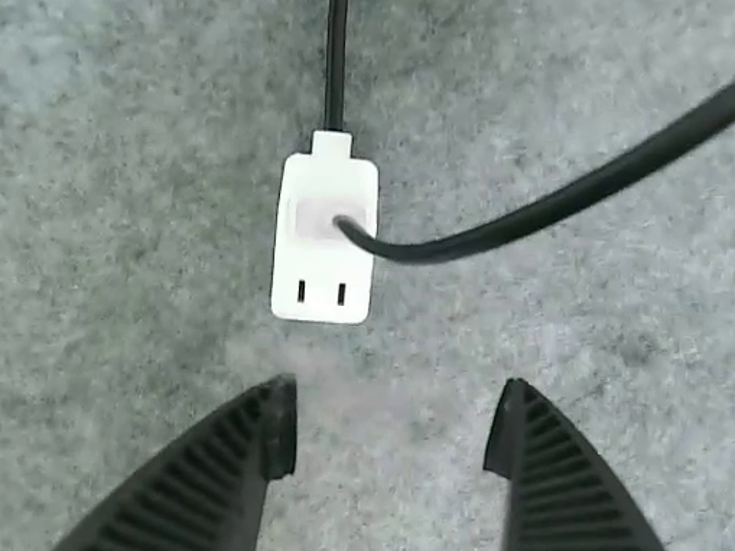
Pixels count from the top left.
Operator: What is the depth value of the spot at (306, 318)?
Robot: 19.6cm.
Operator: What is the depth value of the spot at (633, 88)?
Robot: 21.8cm.
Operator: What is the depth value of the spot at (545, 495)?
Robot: 9.7cm.
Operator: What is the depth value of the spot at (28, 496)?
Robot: 21.9cm.
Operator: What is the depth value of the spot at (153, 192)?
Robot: 20.5cm.
